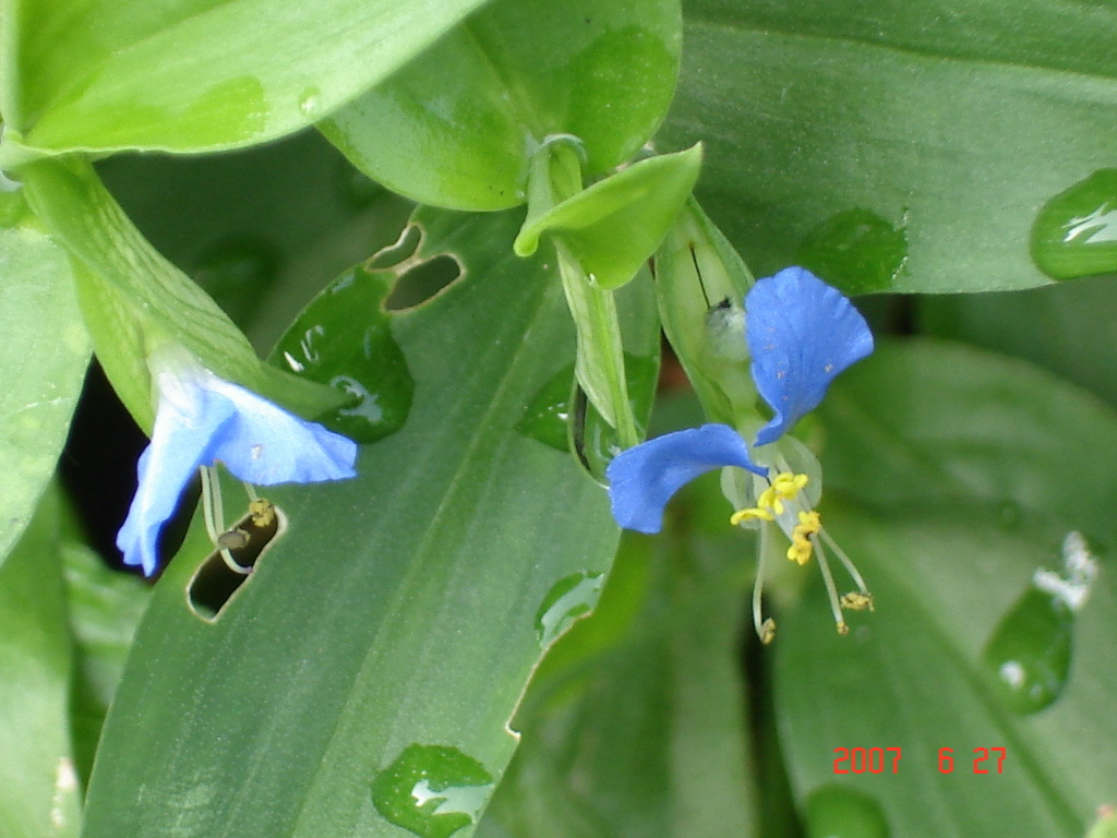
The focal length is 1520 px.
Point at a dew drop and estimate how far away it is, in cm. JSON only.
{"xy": [352, 355], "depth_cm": 12.0}
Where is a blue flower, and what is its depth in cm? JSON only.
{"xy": [790, 387], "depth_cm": 10.4}
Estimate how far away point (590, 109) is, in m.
0.111
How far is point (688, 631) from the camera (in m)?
0.160
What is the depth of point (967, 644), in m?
0.150
